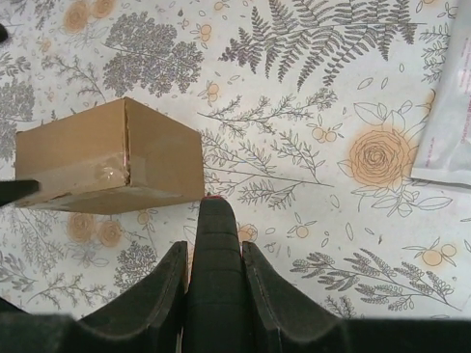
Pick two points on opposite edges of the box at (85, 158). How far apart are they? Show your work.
Actual size ≈ 14.6 cm
Endpoints: (15, 163), (200, 150)
Size in pixels = √((200 − 15)² + (163 − 150)²) = 185 px
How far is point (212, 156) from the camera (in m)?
0.331
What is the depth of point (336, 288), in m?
0.275
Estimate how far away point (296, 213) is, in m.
0.294
